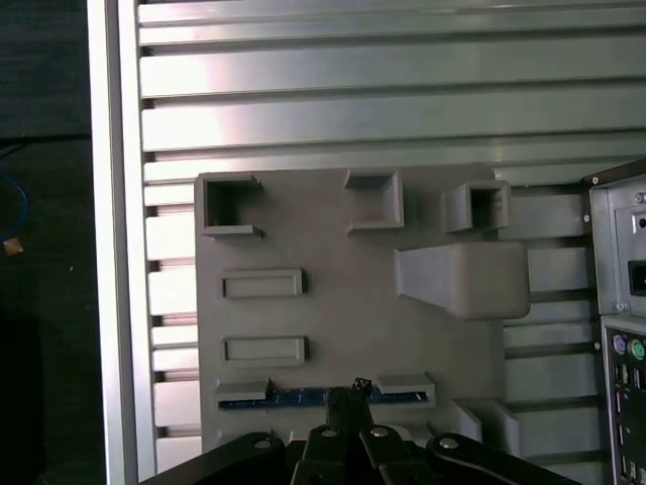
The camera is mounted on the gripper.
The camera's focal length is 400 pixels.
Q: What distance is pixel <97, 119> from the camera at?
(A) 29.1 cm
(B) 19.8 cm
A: (A) 29.1 cm
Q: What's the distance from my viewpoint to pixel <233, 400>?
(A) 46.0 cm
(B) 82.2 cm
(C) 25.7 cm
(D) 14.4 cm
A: (C) 25.7 cm
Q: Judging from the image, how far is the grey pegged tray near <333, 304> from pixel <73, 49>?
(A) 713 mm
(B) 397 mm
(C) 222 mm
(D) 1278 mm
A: (D) 1278 mm
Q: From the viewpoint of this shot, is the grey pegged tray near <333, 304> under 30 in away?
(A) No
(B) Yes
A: (B) Yes
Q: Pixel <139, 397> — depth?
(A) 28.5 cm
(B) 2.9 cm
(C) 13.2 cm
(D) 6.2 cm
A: (A) 28.5 cm
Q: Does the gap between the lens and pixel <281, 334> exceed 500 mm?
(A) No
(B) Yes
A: (A) No
